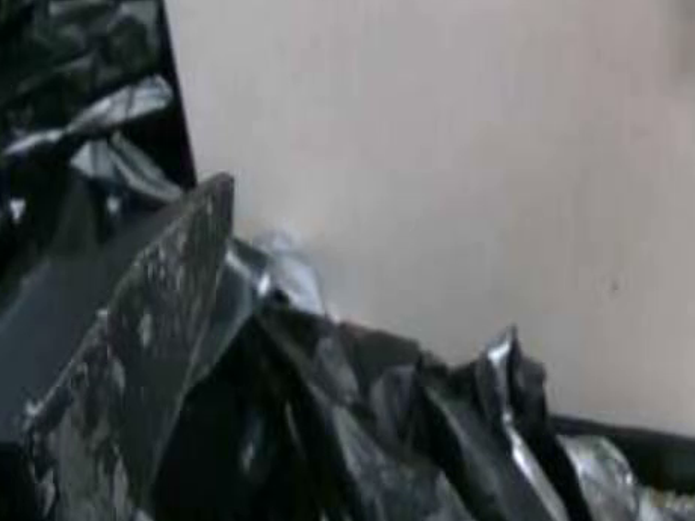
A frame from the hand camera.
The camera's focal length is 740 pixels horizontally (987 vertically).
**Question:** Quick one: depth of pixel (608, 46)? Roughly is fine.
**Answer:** Roughly 50cm

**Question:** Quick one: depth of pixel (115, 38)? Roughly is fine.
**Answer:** Roughly 62cm

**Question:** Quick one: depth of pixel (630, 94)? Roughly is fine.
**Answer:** Roughly 50cm

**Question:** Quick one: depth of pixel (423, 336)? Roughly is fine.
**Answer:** Roughly 67cm

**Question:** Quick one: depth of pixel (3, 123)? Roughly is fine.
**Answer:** Roughly 60cm

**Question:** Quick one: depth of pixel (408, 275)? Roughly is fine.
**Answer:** Roughly 65cm

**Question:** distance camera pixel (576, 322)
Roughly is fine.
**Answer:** Roughly 61cm

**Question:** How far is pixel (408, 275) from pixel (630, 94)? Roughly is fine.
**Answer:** Roughly 23cm

